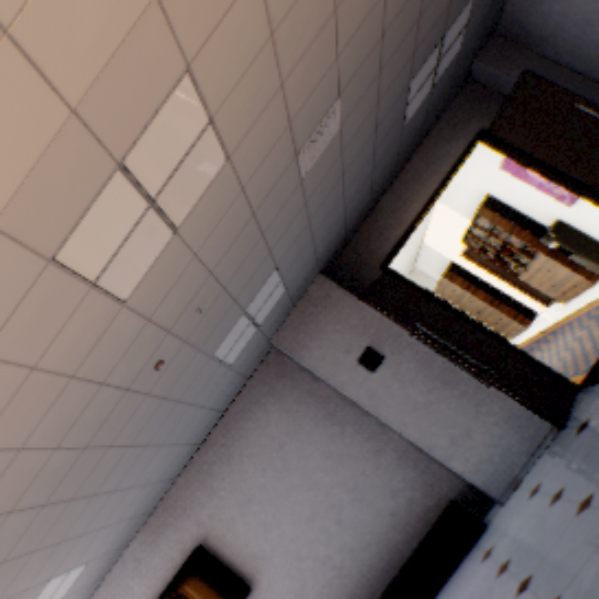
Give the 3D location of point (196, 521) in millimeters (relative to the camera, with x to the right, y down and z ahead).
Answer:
(-1280, 2701, 8307)

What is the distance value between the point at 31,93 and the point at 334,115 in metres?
3.28

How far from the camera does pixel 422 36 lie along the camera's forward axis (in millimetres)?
6049

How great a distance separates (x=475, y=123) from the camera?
9.04 metres

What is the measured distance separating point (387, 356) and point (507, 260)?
671 centimetres

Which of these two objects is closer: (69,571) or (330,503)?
(69,571)

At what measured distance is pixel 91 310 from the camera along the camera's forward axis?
347 centimetres

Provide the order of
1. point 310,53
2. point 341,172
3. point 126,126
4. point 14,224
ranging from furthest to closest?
point 341,172 → point 310,53 → point 126,126 → point 14,224

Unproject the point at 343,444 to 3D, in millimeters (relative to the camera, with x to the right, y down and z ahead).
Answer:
(452, 1717, 8390)

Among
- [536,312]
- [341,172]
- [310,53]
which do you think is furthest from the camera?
[536,312]

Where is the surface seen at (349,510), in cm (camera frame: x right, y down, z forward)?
(52, 245, 824)

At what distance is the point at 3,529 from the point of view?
4188 mm

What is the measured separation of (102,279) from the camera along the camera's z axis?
11.1ft

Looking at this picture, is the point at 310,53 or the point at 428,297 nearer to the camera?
the point at 310,53

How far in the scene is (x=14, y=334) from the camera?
2913 millimetres

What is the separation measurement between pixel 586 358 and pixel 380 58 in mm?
5220

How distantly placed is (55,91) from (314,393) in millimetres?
6594

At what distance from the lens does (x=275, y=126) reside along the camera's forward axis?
4280 mm

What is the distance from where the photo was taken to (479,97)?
910cm

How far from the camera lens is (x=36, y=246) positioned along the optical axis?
2.68m

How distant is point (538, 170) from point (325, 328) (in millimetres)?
3108

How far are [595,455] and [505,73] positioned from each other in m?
4.58

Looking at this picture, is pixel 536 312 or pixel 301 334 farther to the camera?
pixel 536 312
